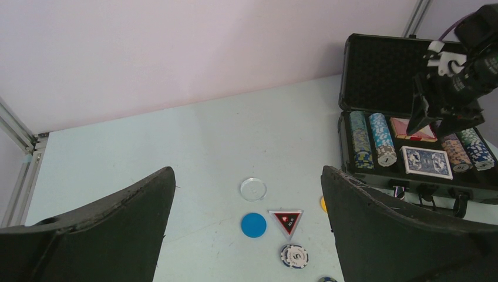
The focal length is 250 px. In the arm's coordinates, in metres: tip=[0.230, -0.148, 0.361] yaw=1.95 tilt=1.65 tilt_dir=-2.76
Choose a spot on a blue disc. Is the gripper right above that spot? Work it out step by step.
Blue disc: pixel (253, 224)
Going straight down, the gripper lands: below the image
Gap right in the image ≈ 0.012 m
Gap up in the image ≈ 0.137 m
Image right, in the arm's axes = (cos(yaw), sin(yaw)) = (cos(1.95), sin(1.95)) = (-0.370, 0.929)
Image up, in the arm's axes = (-sin(yaw), cos(yaw)) = (-0.929, -0.370)
Move = gap right × image right + gap up × image up = 0.012 × (-0.370, 0.929) + 0.137 × (-0.929, -0.370) = (-0.132, -0.040) m
New position = tip + move = (0.230, -0.148) + (-0.132, -0.040) = (0.098, -0.188) m
Length of the move = √((-0.132)² + (-0.040)²) = 0.138 m
Lined up (within 0.02 m)? 0.138 ≥ 0.02, so no
